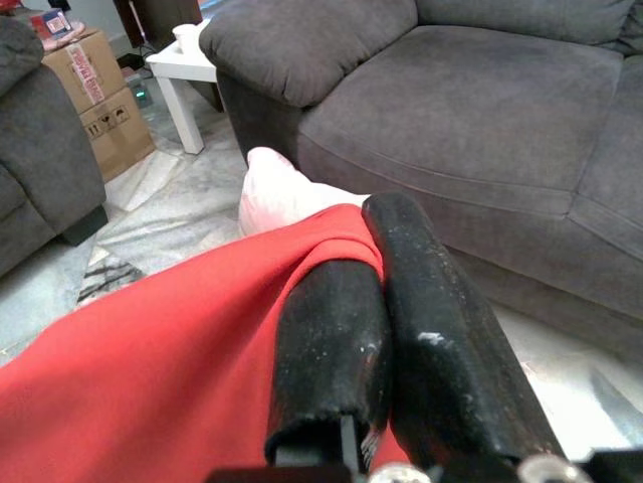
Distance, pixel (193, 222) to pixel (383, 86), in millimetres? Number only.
680

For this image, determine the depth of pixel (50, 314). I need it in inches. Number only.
39.4

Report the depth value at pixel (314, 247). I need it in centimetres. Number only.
7.3

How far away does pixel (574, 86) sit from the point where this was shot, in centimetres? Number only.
71.6

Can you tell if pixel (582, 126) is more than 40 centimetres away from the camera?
Yep

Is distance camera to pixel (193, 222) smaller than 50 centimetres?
Nope

